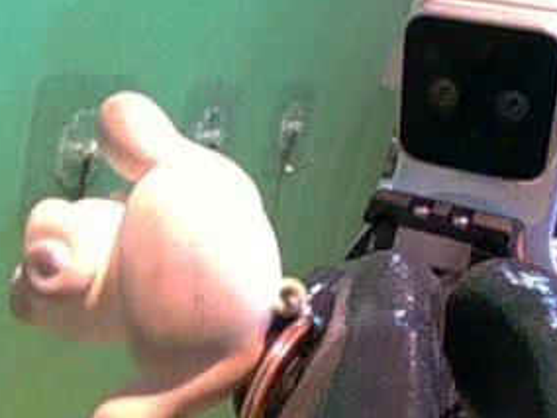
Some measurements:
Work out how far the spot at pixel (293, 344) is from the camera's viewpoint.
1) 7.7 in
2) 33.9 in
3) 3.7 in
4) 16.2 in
3)
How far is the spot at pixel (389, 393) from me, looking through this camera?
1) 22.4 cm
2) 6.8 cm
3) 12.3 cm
2)
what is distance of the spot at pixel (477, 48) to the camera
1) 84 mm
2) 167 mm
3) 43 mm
2)
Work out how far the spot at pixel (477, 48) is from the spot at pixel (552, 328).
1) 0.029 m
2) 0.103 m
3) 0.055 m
2)
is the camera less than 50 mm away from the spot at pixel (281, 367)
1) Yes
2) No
2)
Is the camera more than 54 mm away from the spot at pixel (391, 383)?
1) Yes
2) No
1)
